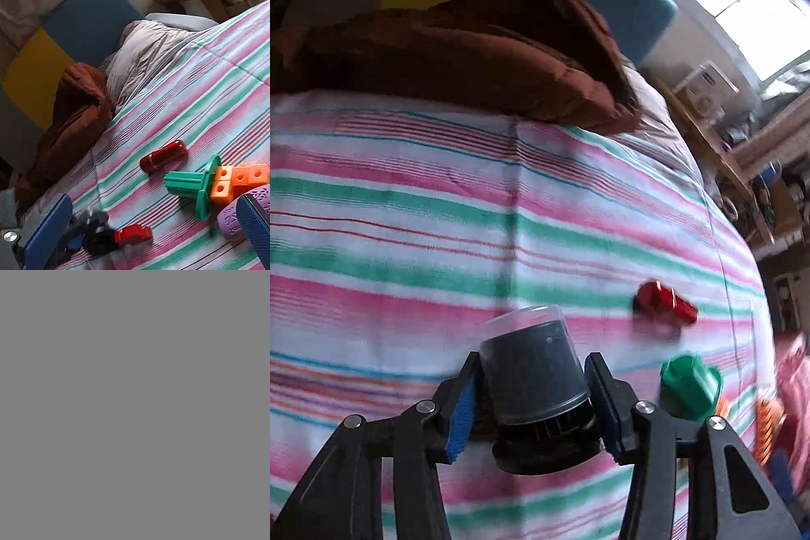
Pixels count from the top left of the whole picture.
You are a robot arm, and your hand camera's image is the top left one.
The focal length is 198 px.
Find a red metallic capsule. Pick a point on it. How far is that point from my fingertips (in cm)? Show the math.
Where the fingertips would meet: pixel (155, 191), depth ≈ 12.9 cm
Red metallic capsule: pixel (163, 157), depth ≈ 27.5 cm
Forward = object depth - fingertip depth = 27.5 - 12.9 = 14.6 cm
Right of the fingertips ≈ 1.3 cm
Down from the fingertips ≈ -0.7 cm
Straight-line distance = √(forward² + right² + down²) = √(14.6² + 1.3² + (-0.7)²) = 14.7 cm
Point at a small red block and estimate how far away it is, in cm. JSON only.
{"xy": [133, 235], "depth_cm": 21.9}
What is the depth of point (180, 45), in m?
0.441
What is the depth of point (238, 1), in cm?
67.0
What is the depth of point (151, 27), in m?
0.568
